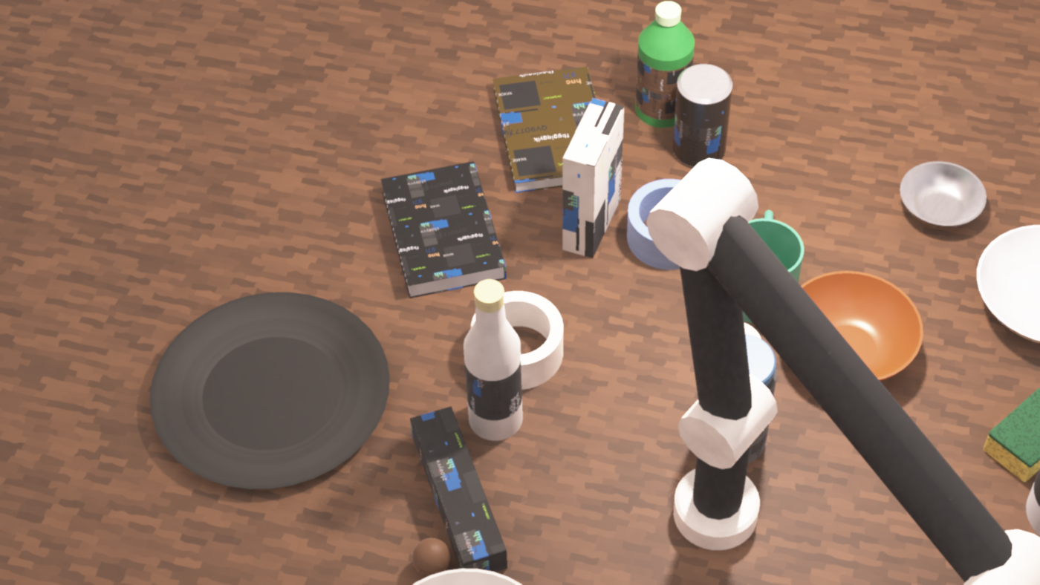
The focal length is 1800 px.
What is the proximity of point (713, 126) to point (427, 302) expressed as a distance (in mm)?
406

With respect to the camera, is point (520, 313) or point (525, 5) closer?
point (520, 313)

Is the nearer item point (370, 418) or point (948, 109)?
point (370, 418)

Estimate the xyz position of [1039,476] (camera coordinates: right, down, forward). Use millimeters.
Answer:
(539, 191, 1865)

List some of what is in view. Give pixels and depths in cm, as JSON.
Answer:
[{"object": "bottle", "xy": [662, 65], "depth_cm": 218.4}, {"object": "ball", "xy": [431, 557], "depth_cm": 185.6}]

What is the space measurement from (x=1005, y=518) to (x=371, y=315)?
74.5 centimetres

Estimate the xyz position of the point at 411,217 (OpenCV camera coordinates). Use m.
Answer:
(-0.129, -0.089, 2.154)

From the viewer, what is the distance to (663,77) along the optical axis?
7.215ft

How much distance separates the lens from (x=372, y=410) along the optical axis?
199.7cm

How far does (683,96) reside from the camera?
2.141 m

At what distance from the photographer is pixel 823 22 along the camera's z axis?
2381 mm

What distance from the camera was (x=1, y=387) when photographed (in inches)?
80.46

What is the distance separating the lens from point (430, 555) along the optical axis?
185.6 cm

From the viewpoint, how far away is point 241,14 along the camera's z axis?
2.411 meters

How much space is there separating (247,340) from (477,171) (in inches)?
13.95

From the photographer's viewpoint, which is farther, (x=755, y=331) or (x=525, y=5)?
(x=525, y=5)

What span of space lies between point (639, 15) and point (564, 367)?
22.98 inches

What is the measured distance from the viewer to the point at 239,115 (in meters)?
2.297
